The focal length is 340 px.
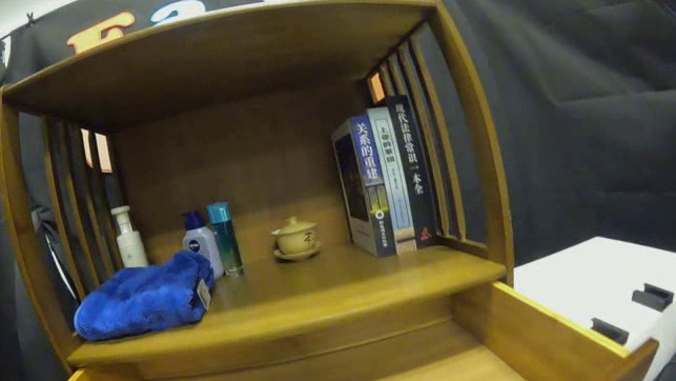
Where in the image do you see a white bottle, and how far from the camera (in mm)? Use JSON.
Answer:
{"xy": [129, 236], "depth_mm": 539}

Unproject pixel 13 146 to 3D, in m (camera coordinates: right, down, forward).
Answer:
(-0.402, -0.098, 0.290)

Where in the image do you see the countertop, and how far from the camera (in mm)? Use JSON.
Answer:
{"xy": [350, 282], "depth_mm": 439}

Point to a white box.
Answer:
(612, 286)

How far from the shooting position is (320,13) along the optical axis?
402mm

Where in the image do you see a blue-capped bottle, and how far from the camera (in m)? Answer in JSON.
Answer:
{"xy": [201, 236], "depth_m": 0.590}

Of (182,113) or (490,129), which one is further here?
(182,113)

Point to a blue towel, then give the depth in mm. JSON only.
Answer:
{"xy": [144, 297], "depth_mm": 344}

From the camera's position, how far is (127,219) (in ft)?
1.80

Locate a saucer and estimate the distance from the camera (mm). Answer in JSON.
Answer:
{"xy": [298, 257], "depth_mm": 621}

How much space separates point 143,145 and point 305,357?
58.7cm

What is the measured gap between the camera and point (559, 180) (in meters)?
1.16

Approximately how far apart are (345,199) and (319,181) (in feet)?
0.24

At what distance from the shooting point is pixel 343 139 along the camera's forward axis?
0.61 metres

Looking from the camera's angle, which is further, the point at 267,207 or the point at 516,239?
the point at 516,239

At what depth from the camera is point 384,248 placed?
21.37 inches

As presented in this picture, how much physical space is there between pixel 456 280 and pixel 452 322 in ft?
0.51

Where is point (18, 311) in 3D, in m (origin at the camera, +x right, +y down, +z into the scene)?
(-1.002, 0.367, 0.662)

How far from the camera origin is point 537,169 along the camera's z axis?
3.839 feet

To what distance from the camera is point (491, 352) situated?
0.37 m

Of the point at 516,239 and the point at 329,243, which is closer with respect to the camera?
the point at 329,243

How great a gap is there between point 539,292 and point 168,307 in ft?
2.09

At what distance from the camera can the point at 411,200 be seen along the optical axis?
1.798ft
